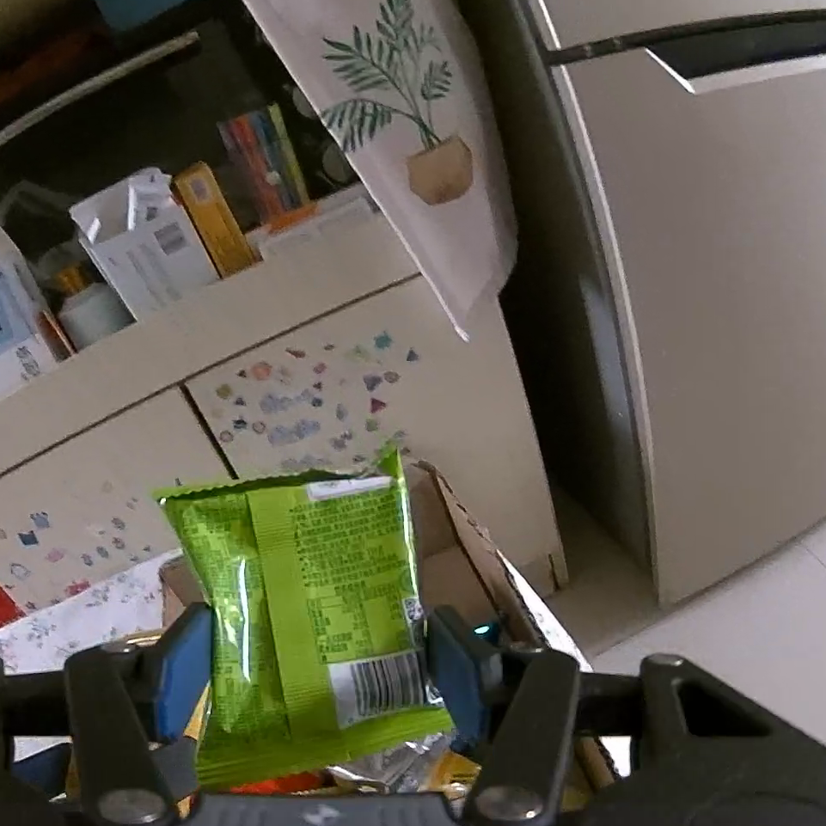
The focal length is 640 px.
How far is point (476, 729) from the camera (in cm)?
9.3
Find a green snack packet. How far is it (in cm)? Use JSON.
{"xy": [306, 565], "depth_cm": 13.3}
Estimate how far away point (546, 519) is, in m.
0.641
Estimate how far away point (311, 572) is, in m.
0.133
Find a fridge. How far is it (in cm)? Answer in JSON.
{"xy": [731, 112], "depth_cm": 35.0}
